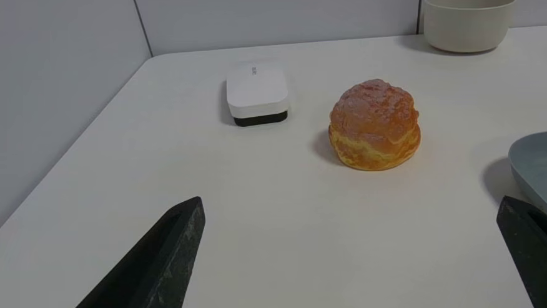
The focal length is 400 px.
I'd like to know the width of the orange-brown bun. [millimetres] A rough figure will do. Digits only.
70
